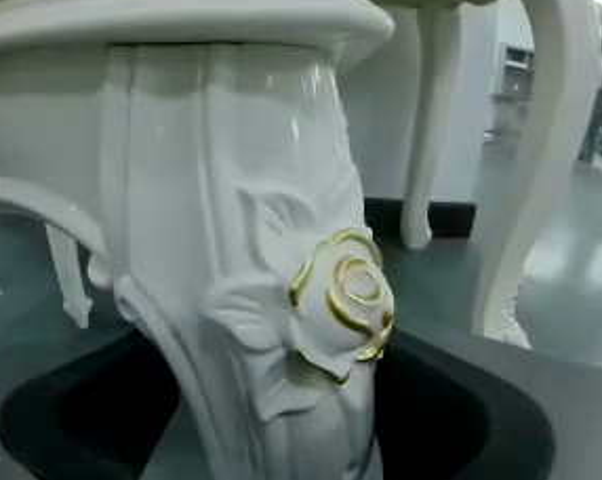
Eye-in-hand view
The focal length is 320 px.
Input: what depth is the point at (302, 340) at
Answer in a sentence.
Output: Relative to the camera, the point at (302, 340) sits at a depth of 0.073 m.
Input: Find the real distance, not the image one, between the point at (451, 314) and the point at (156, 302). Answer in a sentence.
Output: The distance separating the point at (451, 314) and the point at (156, 302) is roughly 0.595 m.
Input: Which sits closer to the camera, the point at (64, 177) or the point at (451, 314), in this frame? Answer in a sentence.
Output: Looking at the point at (64, 177) and the point at (451, 314), the camera sits closer to the point at (64, 177).
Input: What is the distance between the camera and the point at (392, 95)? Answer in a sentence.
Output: The point at (392, 95) is at a depth of 0.721 m.
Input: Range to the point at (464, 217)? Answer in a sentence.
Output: The point at (464, 217) has a depth from the camera of 0.771 m.
